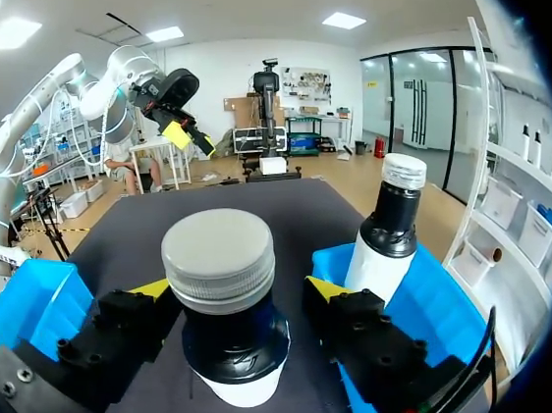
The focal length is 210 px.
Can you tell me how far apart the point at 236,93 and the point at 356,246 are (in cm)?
431.3

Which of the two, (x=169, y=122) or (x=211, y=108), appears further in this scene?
(x=211, y=108)

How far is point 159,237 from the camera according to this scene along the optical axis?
376 millimetres

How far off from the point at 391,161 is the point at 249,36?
4.546 meters

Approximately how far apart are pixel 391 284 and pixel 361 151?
4.433 metres

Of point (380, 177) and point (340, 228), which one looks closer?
point (340, 228)

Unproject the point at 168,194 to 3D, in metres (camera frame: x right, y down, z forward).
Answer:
(-0.318, -0.036, 0.560)

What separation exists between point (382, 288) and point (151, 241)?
1.317 feet

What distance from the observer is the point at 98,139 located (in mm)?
3176

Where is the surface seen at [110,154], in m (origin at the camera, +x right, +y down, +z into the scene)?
(-1.806, -0.592, 1.708)

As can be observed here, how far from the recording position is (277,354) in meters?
0.083

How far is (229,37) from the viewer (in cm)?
305.9

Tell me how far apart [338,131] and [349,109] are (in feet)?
2.047

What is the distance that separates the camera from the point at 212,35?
9.335ft

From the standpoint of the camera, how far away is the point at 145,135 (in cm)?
358.0

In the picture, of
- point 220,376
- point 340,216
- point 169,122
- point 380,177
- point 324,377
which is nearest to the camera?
point 220,376

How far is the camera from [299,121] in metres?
4.050

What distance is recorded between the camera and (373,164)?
11.687ft

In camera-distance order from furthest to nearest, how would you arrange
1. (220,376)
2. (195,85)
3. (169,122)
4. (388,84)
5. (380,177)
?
(388,84) → (380,177) → (195,85) → (169,122) → (220,376)

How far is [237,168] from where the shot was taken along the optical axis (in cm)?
324.7

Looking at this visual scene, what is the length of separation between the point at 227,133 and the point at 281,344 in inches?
166.83

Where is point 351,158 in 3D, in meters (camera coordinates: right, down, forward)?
(1.494, -0.936, 3.840)
